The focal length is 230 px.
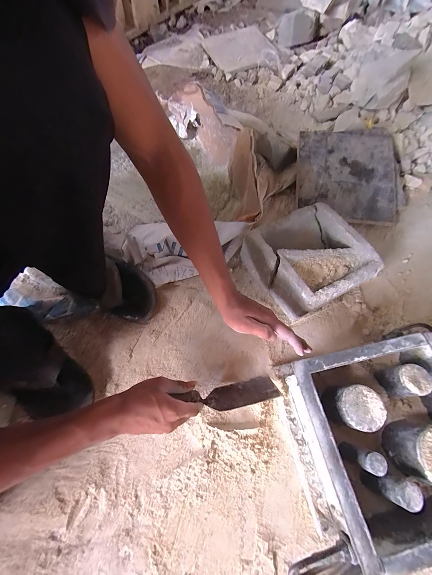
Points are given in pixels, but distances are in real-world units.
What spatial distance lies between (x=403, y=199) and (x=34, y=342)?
91.1cm

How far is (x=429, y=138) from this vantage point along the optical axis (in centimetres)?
71.6

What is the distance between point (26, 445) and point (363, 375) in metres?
0.493

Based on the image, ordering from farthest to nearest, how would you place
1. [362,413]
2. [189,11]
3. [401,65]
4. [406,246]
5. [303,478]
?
[189,11]
[401,65]
[406,246]
[303,478]
[362,413]

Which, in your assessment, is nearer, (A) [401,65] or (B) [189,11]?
(A) [401,65]

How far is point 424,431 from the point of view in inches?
12.34

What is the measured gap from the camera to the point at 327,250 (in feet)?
1.563

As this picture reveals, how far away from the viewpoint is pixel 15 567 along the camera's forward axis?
1.063ft

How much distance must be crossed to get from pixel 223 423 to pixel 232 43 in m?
1.328

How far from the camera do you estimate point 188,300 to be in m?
0.517

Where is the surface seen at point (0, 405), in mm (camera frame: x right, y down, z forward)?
(-380, 209, 392)

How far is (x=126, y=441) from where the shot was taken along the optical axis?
40.2cm

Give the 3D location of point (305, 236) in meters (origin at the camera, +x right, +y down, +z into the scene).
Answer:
(0.201, -0.115, 0.531)

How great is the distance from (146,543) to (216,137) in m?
0.889

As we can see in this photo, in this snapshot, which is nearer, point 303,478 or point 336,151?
point 303,478

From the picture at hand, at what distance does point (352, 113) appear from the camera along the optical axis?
2.402 ft

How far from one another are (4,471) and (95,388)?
0.654 feet

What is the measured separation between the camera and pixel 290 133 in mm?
752

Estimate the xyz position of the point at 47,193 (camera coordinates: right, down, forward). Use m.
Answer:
(-0.206, -0.114, 0.280)

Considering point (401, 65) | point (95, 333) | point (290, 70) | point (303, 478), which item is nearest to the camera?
point (303, 478)

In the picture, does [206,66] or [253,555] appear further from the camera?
[206,66]

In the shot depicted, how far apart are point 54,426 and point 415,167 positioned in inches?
40.94

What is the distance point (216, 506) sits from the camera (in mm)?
366
